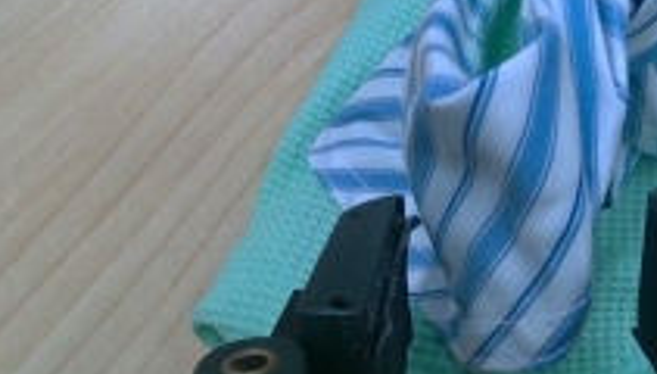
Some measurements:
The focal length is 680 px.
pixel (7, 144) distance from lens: 198 millimetres.
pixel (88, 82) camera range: 204 millimetres.
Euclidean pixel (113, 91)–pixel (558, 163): 146 millimetres.
